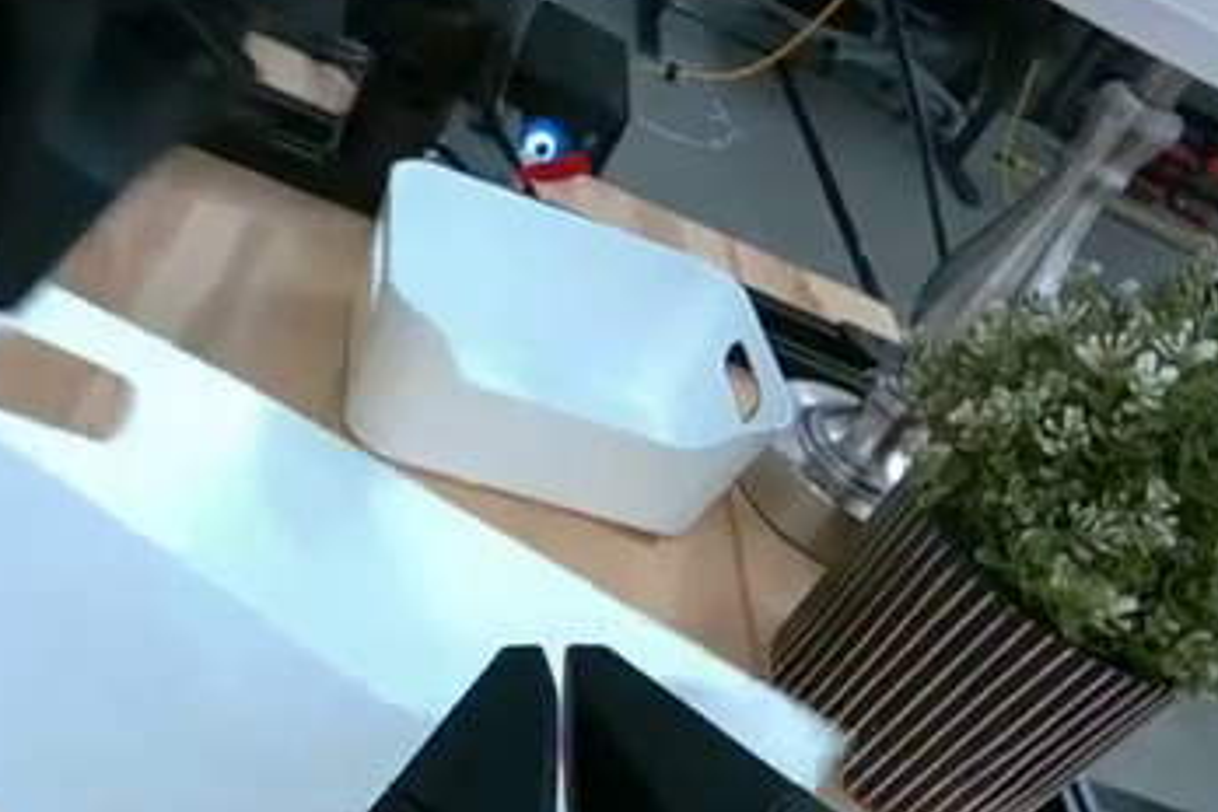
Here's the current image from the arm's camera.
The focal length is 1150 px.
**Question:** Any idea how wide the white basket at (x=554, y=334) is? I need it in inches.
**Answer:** 7.8 inches

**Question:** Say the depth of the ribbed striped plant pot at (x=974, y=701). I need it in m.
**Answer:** 0.420 metres

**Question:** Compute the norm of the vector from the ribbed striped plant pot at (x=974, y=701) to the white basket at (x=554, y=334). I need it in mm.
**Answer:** 284 millimetres

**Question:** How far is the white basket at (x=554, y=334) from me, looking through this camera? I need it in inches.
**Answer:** 23.7 inches

